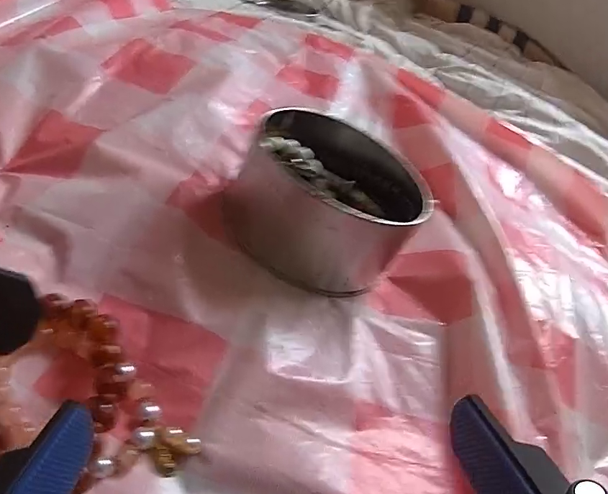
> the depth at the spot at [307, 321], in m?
about 0.191 m
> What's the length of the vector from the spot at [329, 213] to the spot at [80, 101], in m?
about 0.188 m
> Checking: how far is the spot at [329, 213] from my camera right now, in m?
about 0.186 m
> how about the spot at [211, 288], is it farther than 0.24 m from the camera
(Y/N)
N
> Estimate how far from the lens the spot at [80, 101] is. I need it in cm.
about 25.3 cm
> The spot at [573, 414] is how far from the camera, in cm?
about 20.7 cm
